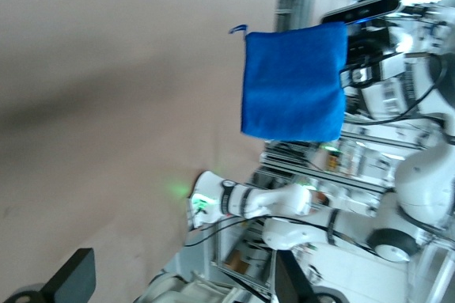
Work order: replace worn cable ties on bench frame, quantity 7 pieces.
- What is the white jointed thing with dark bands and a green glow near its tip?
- A robot arm
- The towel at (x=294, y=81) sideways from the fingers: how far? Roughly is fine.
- right 11 centimetres
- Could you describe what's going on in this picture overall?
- A bright blue piece of fabric with a small loop at one corner is next to a plain beige surface. White robotic equipment, cables and metal framing fill the right side, and dark gripper parts show along the bottom edge.
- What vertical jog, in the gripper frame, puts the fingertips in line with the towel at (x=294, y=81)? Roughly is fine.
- up 12 centimetres
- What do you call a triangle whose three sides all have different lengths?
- A scalene triangle
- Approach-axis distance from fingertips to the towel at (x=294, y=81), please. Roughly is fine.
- 17 centimetres
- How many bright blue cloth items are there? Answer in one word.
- One
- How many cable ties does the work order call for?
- The work order calls for 7 pieces.
